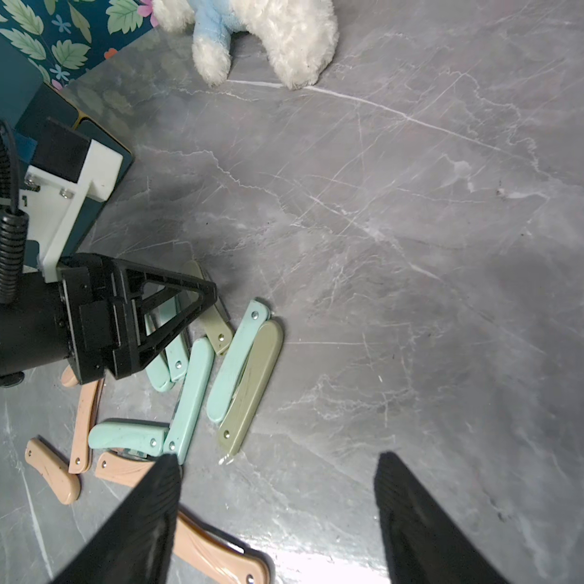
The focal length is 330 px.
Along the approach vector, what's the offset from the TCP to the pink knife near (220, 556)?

The pink knife near (220, 556) is 2.4in ahead.

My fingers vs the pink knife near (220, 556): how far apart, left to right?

1.3in to the left to line up with the pink knife near (220, 556).

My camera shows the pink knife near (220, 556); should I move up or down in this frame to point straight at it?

I'd say down.

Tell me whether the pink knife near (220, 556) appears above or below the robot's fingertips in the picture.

The pink knife near (220, 556) appears below the robot's fingertips in the picture.

